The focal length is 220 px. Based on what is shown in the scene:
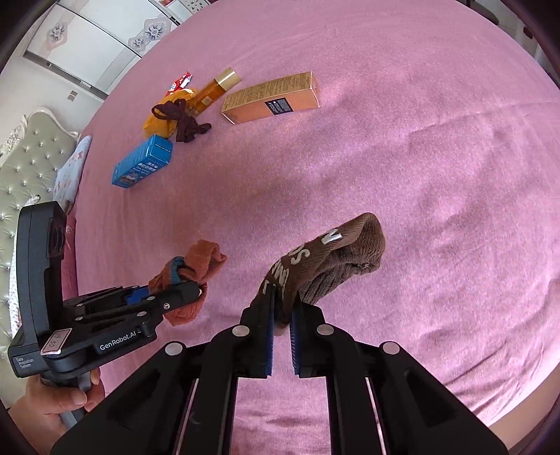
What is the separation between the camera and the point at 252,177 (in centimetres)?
24.3

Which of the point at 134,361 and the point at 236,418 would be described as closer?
the point at 236,418

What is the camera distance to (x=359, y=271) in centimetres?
12.7

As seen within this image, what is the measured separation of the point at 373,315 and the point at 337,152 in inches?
6.36

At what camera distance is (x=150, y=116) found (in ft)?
0.882

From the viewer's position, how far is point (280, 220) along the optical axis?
218 millimetres

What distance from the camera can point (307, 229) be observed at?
0.672 ft

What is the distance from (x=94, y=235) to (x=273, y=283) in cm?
63.9

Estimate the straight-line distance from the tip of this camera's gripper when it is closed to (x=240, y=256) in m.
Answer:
0.111

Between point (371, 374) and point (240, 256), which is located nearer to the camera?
point (371, 374)

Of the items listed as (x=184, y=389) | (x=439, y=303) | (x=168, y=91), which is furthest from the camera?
(x=168, y=91)

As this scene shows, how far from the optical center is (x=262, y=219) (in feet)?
0.745

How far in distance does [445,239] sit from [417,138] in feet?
0.348

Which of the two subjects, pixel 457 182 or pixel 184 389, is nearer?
pixel 184 389

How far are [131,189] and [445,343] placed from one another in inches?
22.22

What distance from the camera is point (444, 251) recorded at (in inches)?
5.80

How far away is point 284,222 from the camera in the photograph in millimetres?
216

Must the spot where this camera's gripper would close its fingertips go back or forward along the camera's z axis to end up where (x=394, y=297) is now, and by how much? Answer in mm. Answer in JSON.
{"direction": "forward", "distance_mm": 32}

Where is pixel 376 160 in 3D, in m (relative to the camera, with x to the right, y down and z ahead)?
(0.095, -0.074, 0.187)

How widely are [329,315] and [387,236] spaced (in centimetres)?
8.7

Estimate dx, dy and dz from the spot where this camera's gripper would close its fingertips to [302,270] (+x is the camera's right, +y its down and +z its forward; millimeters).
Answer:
(10, -20, -27)

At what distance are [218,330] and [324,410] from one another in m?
0.149

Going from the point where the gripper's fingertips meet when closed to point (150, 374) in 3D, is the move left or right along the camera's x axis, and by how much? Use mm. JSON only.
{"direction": "left", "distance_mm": 44}

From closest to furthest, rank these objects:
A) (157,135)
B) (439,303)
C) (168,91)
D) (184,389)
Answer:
(184,389), (439,303), (157,135), (168,91)

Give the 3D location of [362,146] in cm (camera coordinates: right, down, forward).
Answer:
(8.4, -9.0, 19.5)

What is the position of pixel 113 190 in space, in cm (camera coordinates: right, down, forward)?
(-43.6, -11.8, 43.3)

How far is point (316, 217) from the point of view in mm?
203
